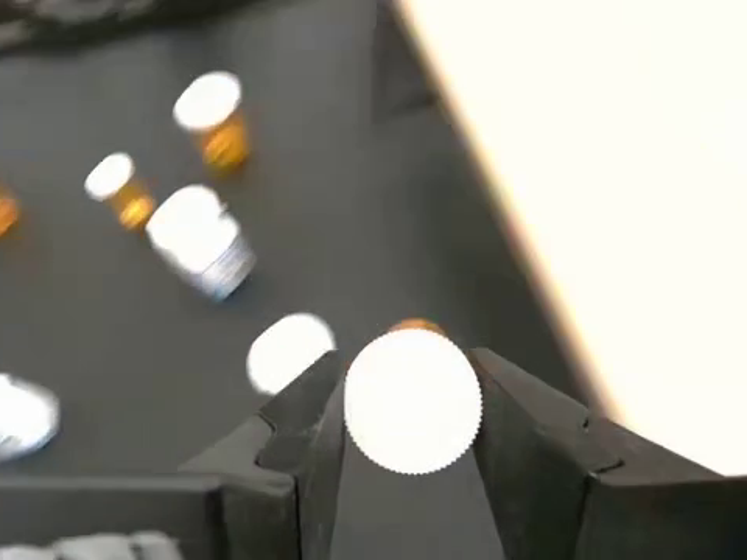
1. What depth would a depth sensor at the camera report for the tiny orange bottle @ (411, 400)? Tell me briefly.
The tiny orange bottle @ (411, 400) appears at a camera distance of 0.091 m.
